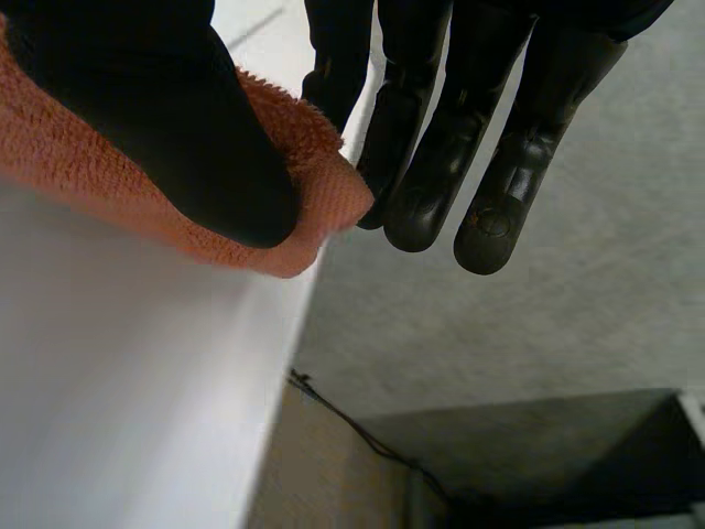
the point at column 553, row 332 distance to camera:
94cm
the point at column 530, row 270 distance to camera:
84cm
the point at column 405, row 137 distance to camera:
15cm
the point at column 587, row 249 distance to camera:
78cm
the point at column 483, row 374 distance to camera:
110cm
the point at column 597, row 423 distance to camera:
114cm
